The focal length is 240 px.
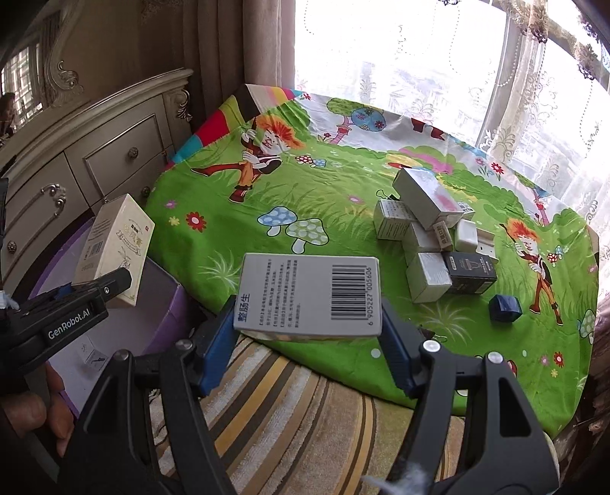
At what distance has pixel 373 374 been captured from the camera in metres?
0.187

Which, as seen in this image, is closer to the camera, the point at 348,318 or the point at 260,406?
the point at 348,318

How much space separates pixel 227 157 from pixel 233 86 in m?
0.234

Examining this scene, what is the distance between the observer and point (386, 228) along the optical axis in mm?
295

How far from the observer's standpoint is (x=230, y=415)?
4.91 inches

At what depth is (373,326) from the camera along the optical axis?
9.1 cm

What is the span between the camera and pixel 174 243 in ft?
0.875

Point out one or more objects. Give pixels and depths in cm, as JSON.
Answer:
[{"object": "grey barcoded carton", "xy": [311, 295], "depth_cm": 10.1}]

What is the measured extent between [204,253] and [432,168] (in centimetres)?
50.5

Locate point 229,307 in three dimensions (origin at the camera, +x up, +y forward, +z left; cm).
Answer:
(-3.2, 10.0, 3.6)

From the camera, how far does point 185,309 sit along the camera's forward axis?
0.240 meters

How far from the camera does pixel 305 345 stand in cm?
20.4

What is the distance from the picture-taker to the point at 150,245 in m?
0.268

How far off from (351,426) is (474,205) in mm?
457

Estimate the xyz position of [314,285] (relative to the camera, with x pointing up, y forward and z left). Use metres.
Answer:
(-0.022, 0.104, -0.003)

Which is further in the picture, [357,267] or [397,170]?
[397,170]

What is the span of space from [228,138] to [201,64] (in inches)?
10.34

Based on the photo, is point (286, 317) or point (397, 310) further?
point (397, 310)
